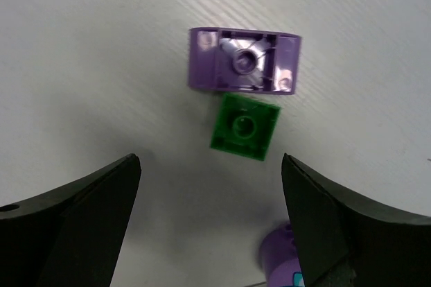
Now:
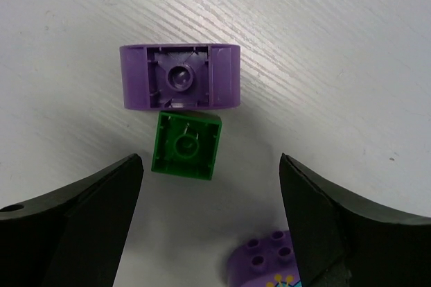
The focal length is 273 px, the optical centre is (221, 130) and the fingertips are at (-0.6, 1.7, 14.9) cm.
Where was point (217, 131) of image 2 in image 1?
[275, 115]
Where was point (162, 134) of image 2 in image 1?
[224, 114]
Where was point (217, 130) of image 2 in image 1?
[276, 114]
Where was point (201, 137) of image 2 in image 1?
[259, 120]
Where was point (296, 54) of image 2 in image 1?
[351, 51]
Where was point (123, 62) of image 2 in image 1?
[194, 42]
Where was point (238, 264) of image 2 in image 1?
[274, 246]
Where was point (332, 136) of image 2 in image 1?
[375, 132]
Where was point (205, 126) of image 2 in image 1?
[264, 110]
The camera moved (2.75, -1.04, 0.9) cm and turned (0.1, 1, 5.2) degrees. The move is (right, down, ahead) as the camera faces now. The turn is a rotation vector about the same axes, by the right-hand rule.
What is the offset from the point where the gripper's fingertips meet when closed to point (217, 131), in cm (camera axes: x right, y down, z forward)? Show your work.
Same point in image 1: (275, 115)
Lens distortion: small
With the camera's turn undone = (275, 115) rotated by (-0.1, -1, -5.2) degrees = (269, 111)
Parallax in x = 269 - 217 = 52 px
Pixels from centre = 269 - 221 = 48 px
Depth = (focal length · move right - pixels from centre · move ahead) / parallax = (273 · 2.75 - 48 · 0.9) / 52 = (750.75 - 43.2) / 52 = 707.55 / 52 = 13.6 cm
Right of the camera = (x - centre x) · depth / focal length = (217 - 221) · 13.6 / 273 = -0.2 cm
Down from the camera = (y - centre y) · depth / focal length = (131 - 130) · 13.6 / 273 = 0.0 cm
From the fingertips = (right, down, depth) - fingertips = (-0.2, 0.0, 13.6) - (-0.6, 1.7, 14.9) = (0.4, -1.7, -1.3) cm
Between the fingers? no
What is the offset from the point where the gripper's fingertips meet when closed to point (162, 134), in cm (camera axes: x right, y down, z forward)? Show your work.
Same point in image 1: (224, 114)
Lens distortion: small
With the camera's turn undone = (224, 114) rotated by (-0.1, -1, -5.2) degrees = (218, 114)
Parallax in x = 218 - 162 = 56 px
Pixels from centre = 218 - 221 = -3 px
Depth = (focal length · move right - pixels from centre · move ahead) / parallax = (273 · 2.75 - (-3) · 0.9) / 56 = (750.75 - (-2.7)) / 56 = 753.45 / 56 = 13.5 cm
Right of the camera = (x - centre x) · depth / focal length = (162 - 221) · 13.5 / 273 = -2.9 cm
Down from the camera = (y - centre y) · depth / focal length = (134 - 130) · 13.5 / 273 = 0.2 cm
From the fingertips = (right, down, depth) - fingertips = (-2.9, 0.2, 13.5) - (-0.6, 1.7, 14.9) = (-2.3, -1.5, -1.4) cm
Between the fingers? no
